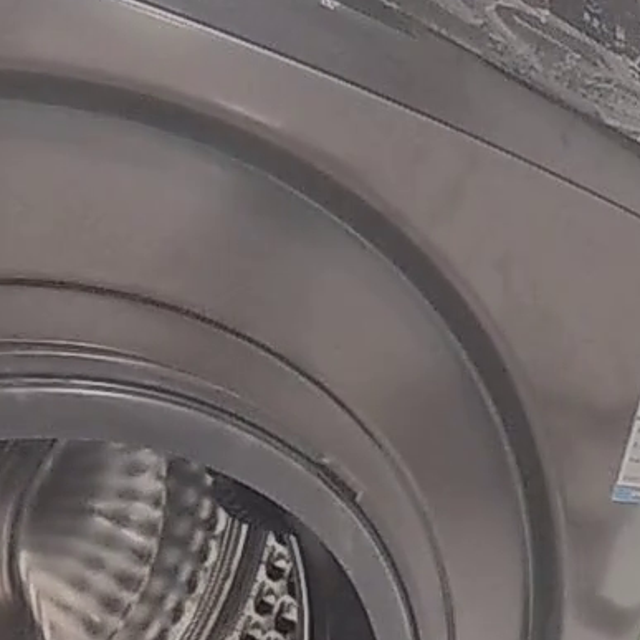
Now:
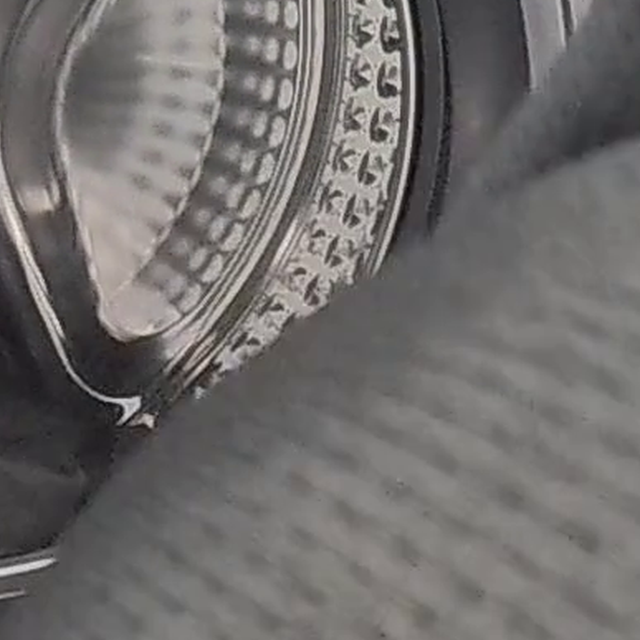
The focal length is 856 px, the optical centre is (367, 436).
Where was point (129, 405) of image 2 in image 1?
out of view
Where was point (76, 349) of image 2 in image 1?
out of view
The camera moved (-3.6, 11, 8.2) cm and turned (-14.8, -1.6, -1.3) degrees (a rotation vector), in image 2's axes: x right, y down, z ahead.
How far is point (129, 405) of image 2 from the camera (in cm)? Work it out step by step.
Same point in image 1: out of view, so can't triangulate
Depth by eye ≈ 56.0 cm
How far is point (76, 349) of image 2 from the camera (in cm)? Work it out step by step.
Same point in image 1: out of view, so can't triangulate
Depth by eye ≈ 52.2 cm
